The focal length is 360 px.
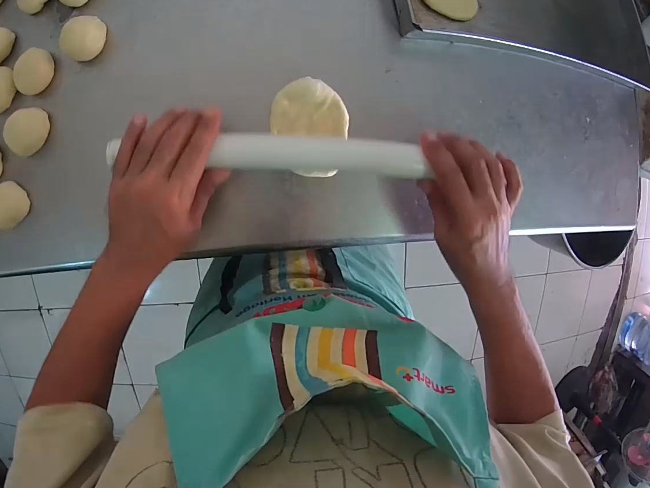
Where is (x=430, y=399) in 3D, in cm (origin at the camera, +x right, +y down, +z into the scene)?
(8.4, 11.3, 24.4)

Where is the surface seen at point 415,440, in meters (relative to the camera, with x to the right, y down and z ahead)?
(0.067, 0.131, 0.214)

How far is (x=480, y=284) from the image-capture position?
0.32m

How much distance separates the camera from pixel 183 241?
292mm

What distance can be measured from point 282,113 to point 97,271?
24.0 cm

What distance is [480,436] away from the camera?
213mm

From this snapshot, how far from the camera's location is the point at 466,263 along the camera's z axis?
326mm

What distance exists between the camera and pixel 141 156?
265 mm

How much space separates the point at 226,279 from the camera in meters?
0.47

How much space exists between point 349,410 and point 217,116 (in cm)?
25.9

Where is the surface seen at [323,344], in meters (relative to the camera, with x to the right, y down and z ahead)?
(0.000, 0.083, 0.290)

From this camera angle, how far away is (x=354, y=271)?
0.52 metres

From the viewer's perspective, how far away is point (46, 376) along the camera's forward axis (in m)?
0.24

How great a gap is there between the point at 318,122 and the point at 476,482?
344 millimetres

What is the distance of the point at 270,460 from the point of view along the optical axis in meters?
0.19
